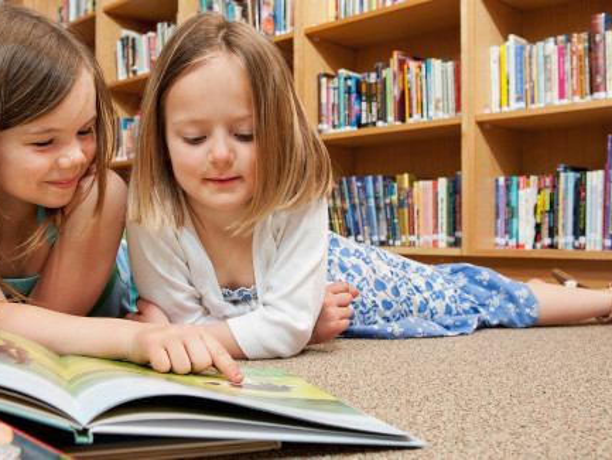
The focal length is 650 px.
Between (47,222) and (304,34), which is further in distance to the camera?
(304,34)

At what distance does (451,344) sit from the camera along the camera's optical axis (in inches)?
43.2

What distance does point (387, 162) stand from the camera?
8.80ft

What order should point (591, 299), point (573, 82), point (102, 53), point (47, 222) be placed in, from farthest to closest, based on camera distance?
point (102, 53)
point (573, 82)
point (591, 299)
point (47, 222)

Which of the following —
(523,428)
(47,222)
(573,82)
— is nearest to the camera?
(523,428)

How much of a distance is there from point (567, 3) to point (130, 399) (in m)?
2.25

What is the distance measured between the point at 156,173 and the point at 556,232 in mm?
1488

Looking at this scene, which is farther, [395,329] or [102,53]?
[102,53]

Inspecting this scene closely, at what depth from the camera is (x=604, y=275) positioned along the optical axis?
6.81ft

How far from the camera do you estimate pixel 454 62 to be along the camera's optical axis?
226 centimetres

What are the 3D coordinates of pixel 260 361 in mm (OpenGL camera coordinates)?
(-63, -182, -901)

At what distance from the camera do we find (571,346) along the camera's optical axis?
1.09m

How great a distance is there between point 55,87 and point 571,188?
165 centimetres

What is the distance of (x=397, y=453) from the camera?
0.49 meters

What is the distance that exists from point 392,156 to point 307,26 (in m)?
0.62

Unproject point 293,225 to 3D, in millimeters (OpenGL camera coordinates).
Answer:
(-19, 6, -943)

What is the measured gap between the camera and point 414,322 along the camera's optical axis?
1.22 m

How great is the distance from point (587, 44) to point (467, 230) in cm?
64

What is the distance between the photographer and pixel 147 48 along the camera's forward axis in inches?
125

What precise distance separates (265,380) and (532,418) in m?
0.25

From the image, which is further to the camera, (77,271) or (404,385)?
(77,271)

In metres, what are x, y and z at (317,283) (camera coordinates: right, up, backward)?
(0.02, -0.07, -0.91)

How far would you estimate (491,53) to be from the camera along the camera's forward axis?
217cm
